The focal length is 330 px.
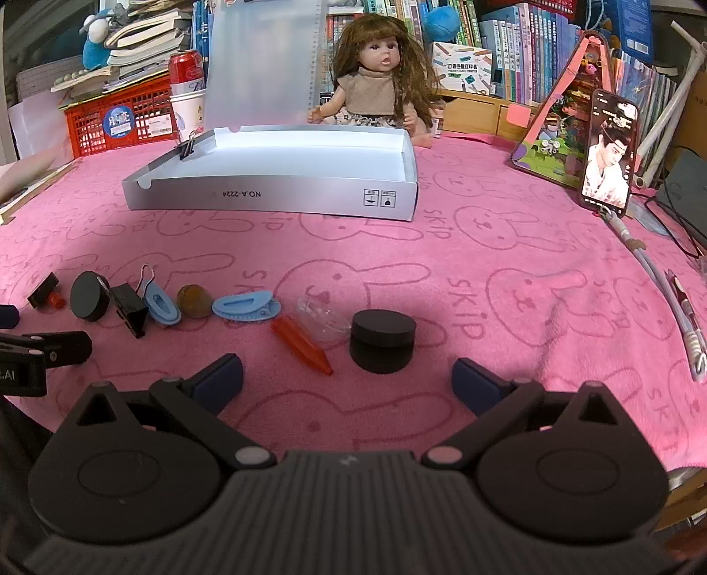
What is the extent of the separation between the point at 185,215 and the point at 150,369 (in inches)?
6.99

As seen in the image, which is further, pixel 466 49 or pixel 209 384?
pixel 466 49

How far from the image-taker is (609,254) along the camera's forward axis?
25.3cm

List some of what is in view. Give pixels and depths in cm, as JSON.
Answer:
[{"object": "black puck-shaped cap", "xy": [382, 339], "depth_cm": 15.3}, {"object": "black binder clip", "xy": [129, 308], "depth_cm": 15.7}, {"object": "shallow grey cardboard tray", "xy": [274, 195], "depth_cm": 27.1}]

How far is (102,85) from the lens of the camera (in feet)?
1.57

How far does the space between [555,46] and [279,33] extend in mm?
556

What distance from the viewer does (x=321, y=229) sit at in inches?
10.31

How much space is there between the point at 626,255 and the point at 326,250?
30.7 cm

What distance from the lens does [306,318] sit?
0.18 meters

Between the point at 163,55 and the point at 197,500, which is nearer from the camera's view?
the point at 197,500

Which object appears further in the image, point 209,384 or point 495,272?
point 495,272

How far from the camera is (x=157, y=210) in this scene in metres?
0.29

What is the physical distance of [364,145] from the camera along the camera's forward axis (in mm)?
443

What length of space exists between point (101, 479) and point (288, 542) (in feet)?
0.12

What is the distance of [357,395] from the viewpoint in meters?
0.15

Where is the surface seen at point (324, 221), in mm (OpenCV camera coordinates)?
(-22, -50, 270)

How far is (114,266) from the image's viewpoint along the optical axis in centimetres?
21.8

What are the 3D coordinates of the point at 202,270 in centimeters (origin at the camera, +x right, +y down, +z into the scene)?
(-10.5, -0.8, 21.7)
